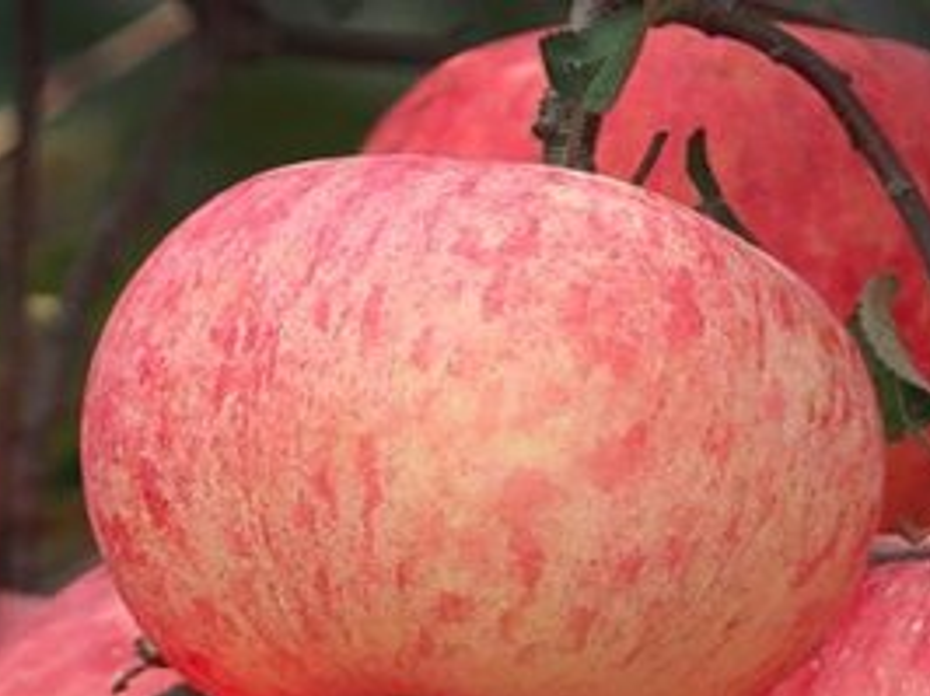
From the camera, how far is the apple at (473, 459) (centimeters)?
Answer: 59.9 cm
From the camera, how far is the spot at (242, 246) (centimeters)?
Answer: 61.3 cm
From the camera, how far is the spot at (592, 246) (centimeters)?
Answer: 60.7 cm
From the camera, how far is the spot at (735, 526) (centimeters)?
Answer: 60.7 cm
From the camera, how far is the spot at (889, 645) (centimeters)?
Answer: 63.4 cm
